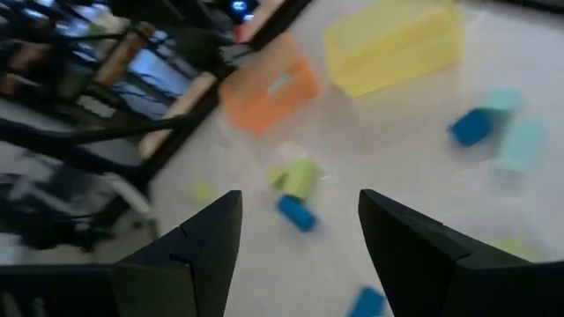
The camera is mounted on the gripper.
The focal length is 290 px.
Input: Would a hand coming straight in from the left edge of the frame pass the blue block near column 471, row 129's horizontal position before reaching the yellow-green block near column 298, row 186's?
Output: No.
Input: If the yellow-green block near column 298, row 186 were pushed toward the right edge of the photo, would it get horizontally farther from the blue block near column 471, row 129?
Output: No.
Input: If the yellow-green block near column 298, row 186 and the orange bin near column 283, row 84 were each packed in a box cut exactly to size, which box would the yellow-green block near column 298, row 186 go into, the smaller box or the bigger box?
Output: The smaller box.
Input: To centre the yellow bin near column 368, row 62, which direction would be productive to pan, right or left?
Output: Right.
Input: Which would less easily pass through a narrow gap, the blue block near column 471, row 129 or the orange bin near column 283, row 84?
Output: The orange bin.
